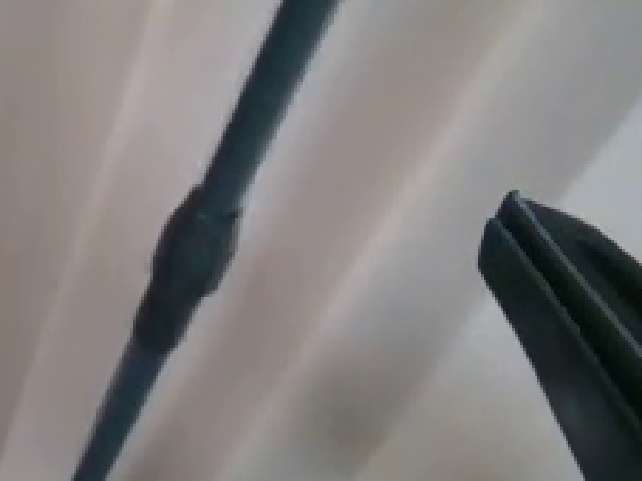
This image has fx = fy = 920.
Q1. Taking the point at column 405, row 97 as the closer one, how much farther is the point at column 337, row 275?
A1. 11.3cm

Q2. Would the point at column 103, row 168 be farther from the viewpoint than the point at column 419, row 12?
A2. Yep

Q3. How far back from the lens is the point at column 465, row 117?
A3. 61.8cm

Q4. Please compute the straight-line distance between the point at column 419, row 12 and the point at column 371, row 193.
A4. 14.1cm

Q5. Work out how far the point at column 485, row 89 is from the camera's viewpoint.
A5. 60.2cm

